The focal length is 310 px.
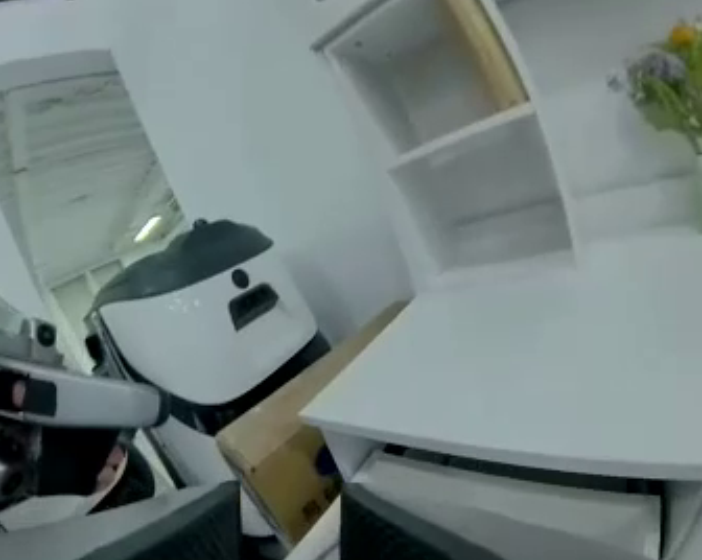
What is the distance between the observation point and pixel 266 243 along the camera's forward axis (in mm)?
920

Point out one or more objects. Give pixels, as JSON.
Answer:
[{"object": "small flower vase", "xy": [694, 105]}]

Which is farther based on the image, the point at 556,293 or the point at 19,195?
the point at 19,195

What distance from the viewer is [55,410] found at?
0.343 feet

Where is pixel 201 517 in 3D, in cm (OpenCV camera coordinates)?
(-4.0, 6.7, 6.7)

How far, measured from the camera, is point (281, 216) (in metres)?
1.117

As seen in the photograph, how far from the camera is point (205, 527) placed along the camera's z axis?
0.066 m

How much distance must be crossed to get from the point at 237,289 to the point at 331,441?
0.495m

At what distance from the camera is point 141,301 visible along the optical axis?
2.146ft

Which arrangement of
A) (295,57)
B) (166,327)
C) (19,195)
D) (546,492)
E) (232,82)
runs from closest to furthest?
(546,492) → (166,327) → (295,57) → (232,82) → (19,195)

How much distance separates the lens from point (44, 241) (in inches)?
106.12

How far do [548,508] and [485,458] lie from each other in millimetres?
146

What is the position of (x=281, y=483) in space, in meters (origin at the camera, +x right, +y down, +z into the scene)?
(-0.105, 0.338, 0.446)

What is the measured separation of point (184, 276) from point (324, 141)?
1.845 ft

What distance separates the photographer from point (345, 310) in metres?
1.116

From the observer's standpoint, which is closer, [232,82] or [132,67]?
[232,82]

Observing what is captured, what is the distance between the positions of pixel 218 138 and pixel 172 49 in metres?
0.483

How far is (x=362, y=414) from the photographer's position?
0.329m
